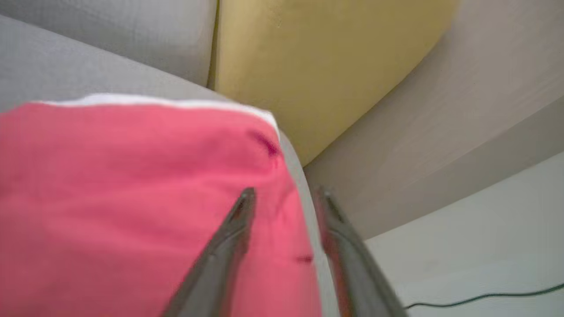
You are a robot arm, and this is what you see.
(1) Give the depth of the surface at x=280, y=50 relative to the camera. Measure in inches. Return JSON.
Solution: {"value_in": 13.9}
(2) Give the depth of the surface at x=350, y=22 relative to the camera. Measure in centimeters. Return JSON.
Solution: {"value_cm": 32.0}
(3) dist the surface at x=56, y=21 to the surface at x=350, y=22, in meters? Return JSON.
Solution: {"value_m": 0.421}
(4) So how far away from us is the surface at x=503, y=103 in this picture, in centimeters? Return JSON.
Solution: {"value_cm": 32.2}
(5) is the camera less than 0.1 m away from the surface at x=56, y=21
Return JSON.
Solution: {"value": false}
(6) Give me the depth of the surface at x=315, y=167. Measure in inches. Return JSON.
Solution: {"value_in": 25.9}
